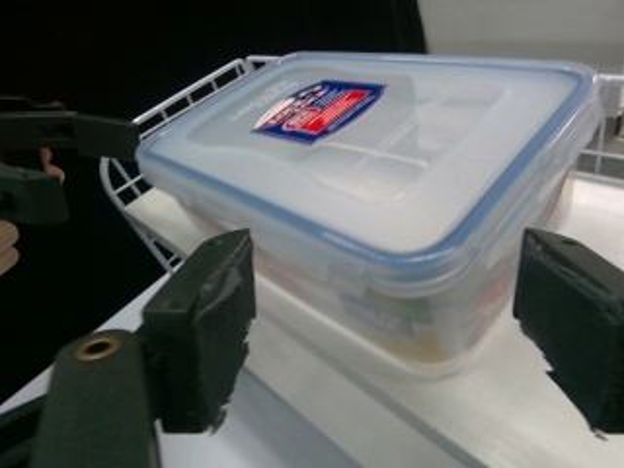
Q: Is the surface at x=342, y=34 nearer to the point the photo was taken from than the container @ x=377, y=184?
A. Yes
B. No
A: B
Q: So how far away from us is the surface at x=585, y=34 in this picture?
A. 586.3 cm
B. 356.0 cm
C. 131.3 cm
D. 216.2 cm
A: C
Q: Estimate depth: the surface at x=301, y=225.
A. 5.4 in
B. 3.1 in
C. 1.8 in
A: A
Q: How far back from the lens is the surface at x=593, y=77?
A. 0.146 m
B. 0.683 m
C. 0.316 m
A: A
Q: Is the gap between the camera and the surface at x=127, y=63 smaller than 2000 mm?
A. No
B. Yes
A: B
